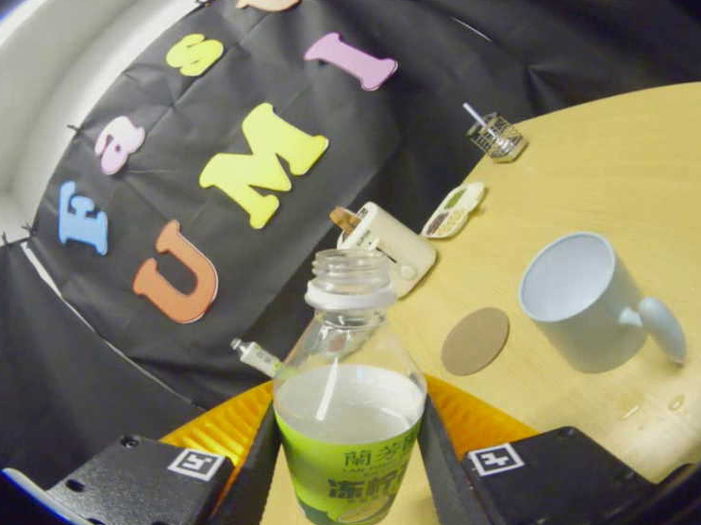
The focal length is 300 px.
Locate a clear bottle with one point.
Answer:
[348, 401]

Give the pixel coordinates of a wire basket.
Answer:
(498, 137)

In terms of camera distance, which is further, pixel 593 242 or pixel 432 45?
pixel 432 45

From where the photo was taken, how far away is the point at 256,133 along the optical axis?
790 mm

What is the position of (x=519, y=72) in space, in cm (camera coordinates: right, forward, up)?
(55.5, 67.6, 71.0)

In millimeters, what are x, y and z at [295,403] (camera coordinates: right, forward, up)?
(-20, 101, -61)

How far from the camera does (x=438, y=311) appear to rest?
0.468 metres

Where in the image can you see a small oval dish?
[455, 210]

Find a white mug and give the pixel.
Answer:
[586, 299]

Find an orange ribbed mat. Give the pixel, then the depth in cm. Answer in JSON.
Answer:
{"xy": [484, 409], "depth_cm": 10.0}

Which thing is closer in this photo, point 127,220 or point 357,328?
point 357,328

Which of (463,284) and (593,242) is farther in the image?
(463,284)

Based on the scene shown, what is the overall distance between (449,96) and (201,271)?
3.197 ft

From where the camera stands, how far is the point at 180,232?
84.3cm

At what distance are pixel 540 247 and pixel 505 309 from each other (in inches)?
4.39

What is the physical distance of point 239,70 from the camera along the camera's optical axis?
0.737m

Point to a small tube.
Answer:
[254, 356]

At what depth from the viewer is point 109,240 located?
84.7 cm

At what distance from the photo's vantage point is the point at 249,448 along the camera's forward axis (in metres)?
0.080

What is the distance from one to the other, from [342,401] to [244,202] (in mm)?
835

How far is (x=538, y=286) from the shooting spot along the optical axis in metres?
0.157

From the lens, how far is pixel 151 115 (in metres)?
0.757

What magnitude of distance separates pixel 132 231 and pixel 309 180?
2.150 ft
